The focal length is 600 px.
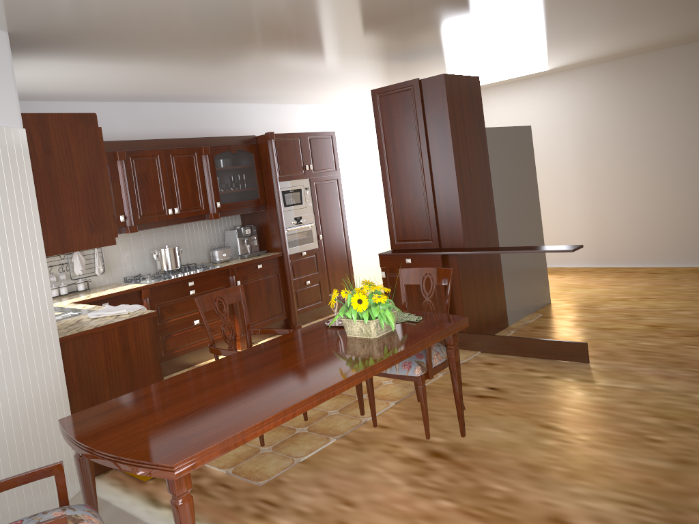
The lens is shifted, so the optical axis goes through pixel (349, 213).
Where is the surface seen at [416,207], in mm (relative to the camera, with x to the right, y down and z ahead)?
(563, -56, 5050)

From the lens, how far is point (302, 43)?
13.8ft

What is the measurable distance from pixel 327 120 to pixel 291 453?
4989 mm

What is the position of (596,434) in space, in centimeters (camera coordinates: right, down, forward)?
(127, 114, 310)

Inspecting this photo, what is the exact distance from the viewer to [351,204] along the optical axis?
789 centimetres

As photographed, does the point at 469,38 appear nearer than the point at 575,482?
No

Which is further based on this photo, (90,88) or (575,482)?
(90,88)

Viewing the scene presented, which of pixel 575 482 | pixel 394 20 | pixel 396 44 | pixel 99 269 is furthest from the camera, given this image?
pixel 99 269

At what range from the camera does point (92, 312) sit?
3725mm

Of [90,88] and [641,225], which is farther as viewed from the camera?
[641,225]

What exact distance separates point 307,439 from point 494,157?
2952 mm

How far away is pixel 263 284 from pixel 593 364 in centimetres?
314

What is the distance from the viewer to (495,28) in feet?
15.0

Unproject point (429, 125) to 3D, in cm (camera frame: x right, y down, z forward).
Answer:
(65, -72, 489)

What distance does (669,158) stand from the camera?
681 cm

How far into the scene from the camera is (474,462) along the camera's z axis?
298cm

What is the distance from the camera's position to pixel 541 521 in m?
2.43

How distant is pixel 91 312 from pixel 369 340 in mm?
2020

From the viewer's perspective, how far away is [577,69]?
7.35 m

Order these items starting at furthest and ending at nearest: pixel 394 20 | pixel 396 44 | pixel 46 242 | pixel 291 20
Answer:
pixel 396 44 → pixel 394 20 → pixel 291 20 → pixel 46 242

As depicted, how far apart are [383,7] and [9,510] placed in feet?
10.6

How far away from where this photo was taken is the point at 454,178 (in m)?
4.80

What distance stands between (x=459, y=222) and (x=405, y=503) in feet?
8.33
